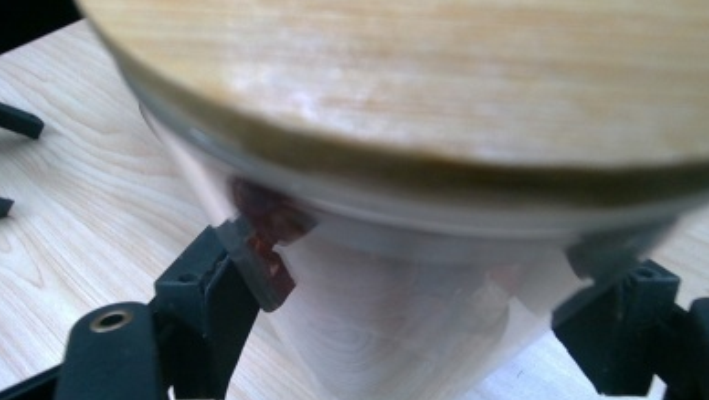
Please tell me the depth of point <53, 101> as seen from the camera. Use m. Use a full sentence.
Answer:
Point <53, 101> sits 0.418 metres from the camera.
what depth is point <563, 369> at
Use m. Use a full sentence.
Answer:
The distance from the camera to point <563, 369> is 0.254 metres.
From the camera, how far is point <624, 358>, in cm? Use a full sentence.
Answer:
Point <624, 358> has a depth from the camera of 7.2 centimetres.
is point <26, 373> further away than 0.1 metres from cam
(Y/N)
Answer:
Y
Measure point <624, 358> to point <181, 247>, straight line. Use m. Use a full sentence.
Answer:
Point <181, 247> lies at a distance from point <624, 358> of about 0.301 metres.
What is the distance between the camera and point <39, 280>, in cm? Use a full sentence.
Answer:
From the viewpoint of this photo, point <39, 280> is 29.4 centimetres away.
